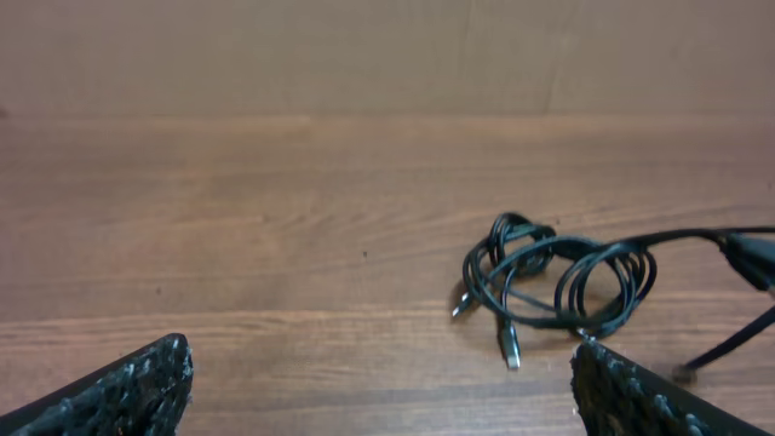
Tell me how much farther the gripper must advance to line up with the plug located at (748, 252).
11.9 cm
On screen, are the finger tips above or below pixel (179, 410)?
above
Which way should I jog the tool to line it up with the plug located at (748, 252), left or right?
right
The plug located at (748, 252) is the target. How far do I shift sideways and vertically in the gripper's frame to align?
right: 20.3 cm, down: 4.2 cm
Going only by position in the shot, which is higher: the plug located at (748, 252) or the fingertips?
the plug located at (748, 252)
